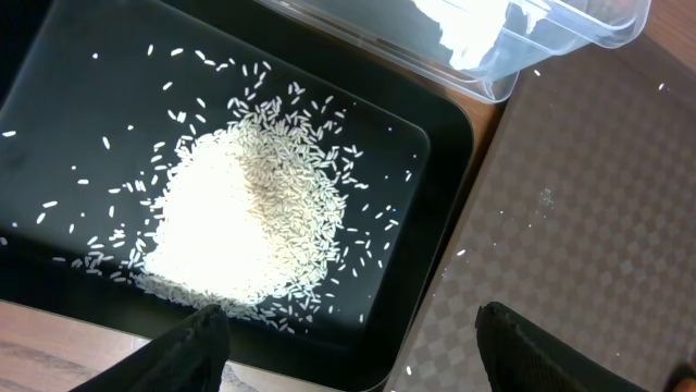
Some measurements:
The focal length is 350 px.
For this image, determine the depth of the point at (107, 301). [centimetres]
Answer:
19.8
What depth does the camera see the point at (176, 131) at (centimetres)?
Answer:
21.5
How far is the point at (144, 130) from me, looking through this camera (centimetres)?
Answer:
21.1
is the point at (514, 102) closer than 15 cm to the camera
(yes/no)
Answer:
no
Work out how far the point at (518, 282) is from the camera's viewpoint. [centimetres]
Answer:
27.9
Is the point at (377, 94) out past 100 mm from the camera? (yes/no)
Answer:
yes
